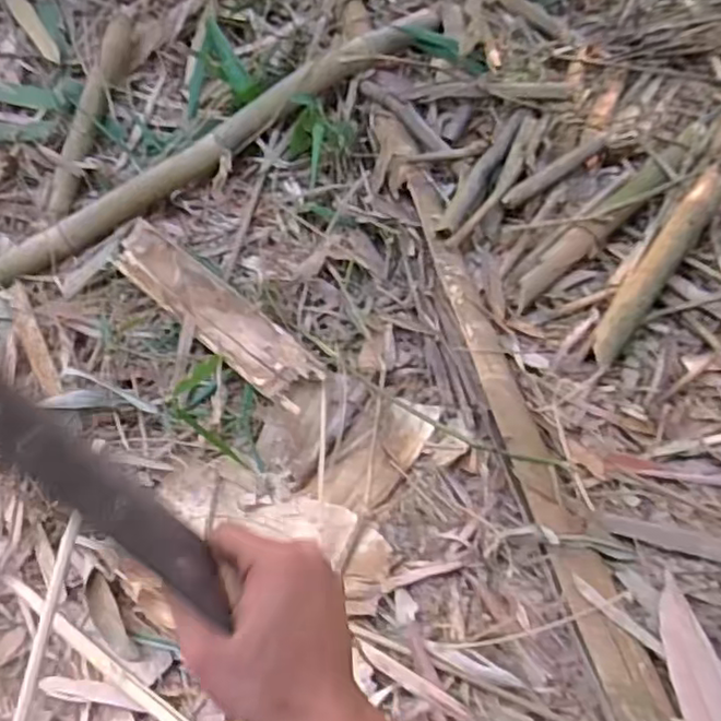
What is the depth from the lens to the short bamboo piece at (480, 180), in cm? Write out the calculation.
Opposite edges: (519, 110), (445, 234)
True size across the line of sight ≈ 26.3 cm
Size in the image = √((519 − 445)² + (234 − 110)²) = 144 px
Focal length ≈ 690 px
Distance = focal length × true size ÷ size in the image = 690 × 26.3 ÷ 144 = 126.0 cm
